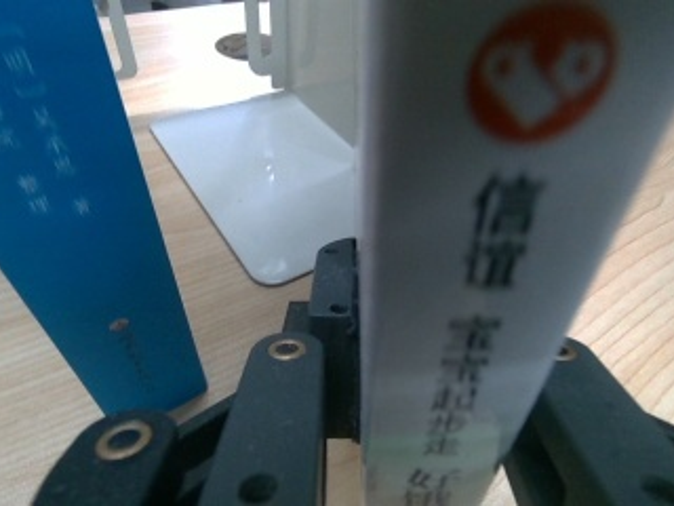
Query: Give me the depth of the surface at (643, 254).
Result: About 21 centimeters.
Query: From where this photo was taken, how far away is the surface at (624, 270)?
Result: About 21 centimeters.
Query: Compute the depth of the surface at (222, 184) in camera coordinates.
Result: About 21 centimeters.
